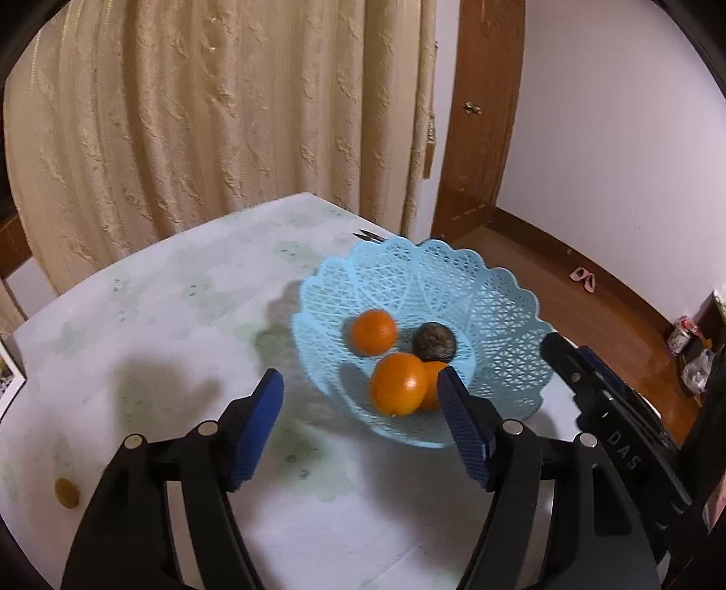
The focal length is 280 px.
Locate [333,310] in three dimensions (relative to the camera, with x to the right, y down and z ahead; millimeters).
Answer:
(-24, 10, 250)

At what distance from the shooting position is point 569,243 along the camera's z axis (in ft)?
5.780

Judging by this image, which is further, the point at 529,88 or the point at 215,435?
the point at 529,88

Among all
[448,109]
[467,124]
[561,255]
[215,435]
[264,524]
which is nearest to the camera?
[215,435]

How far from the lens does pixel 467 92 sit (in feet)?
3.604

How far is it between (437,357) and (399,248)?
12.4cm

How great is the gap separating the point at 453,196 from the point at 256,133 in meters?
1.305

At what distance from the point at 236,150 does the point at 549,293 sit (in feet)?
6.260

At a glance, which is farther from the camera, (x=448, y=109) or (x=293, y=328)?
(x=448, y=109)

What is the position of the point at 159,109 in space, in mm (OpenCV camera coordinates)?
(-440, -417, 384)

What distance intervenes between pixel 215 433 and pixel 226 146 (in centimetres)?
60.0

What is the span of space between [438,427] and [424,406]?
19 mm

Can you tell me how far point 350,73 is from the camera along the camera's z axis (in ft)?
1.864

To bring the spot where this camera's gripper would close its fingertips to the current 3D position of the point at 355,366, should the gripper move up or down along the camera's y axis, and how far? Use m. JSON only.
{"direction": "down", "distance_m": 0.021}

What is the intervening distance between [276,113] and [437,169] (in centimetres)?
95.2

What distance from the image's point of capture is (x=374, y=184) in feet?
2.817

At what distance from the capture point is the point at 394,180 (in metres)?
0.870

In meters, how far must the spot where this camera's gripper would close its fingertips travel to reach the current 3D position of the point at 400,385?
0.049

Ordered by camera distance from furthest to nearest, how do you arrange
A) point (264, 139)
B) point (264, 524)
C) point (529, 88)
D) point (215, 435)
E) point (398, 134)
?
point (529, 88) > point (398, 134) > point (264, 139) > point (264, 524) > point (215, 435)

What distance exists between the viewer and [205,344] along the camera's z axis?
0.793 ft

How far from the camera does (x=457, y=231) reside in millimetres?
1842

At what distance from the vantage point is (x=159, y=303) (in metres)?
0.277

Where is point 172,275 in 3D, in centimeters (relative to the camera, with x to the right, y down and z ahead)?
(-25.4, -3.2, 31.5)

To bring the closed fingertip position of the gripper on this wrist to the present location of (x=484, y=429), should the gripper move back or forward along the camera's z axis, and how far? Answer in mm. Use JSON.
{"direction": "back", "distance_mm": 57}

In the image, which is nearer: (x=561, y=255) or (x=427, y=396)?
(x=427, y=396)

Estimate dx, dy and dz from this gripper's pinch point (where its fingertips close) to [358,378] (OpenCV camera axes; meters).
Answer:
(-0.001, 0.028, 0.088)

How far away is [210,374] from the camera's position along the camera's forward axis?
0.217 m
